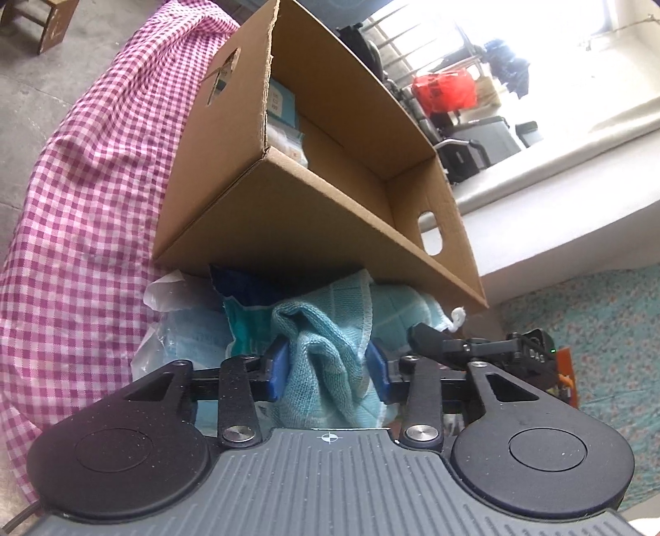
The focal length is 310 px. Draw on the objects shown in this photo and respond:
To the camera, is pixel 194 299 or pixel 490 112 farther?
pixel 490 112

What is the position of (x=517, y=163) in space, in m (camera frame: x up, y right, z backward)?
(0.446, 0.774, -1.053)

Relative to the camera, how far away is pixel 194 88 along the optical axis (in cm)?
24.1

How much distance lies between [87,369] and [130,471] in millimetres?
115

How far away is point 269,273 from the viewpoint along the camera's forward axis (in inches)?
7.76

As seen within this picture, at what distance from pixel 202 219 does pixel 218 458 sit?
111 millimetres

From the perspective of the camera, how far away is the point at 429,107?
131.3cm

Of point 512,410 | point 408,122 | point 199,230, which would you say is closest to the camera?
point 512,410

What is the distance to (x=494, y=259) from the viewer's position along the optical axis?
3.408ft

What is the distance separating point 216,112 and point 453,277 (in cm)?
23.1

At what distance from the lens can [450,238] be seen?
0.432 m

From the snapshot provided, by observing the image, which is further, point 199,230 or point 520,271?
point 520,271

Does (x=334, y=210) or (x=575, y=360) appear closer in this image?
(x=334, y=210)

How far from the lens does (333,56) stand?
11.95 inches

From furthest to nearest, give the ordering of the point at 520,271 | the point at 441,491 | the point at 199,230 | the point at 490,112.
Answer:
the point at 490,112 → the point at 520,271 → the point at 199,230 → the point at 441,491

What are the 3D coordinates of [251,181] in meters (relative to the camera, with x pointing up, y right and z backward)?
(0.036, -0.032, -0.118)

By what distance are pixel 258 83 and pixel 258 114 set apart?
0.030 metres

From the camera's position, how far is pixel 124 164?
168 millimetres

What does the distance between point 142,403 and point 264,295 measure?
0.124m

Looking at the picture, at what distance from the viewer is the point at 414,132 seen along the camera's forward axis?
431mm

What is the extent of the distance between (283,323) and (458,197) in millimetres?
1240

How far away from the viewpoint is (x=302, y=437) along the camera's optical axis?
0.206 feet

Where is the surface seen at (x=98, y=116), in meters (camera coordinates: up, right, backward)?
(0.103, -0.154, -0.142)
